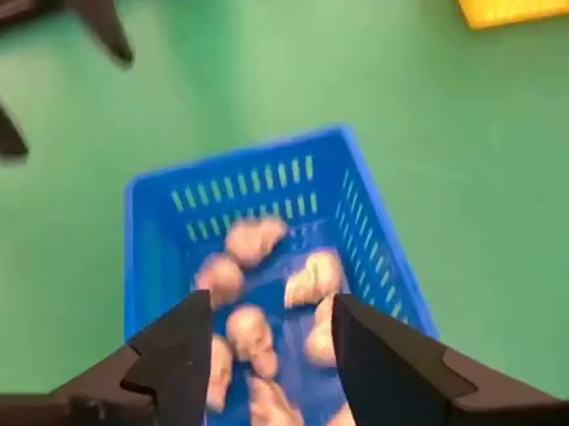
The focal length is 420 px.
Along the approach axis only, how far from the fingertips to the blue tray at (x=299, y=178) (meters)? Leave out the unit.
0.12
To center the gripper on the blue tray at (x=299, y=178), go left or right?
right
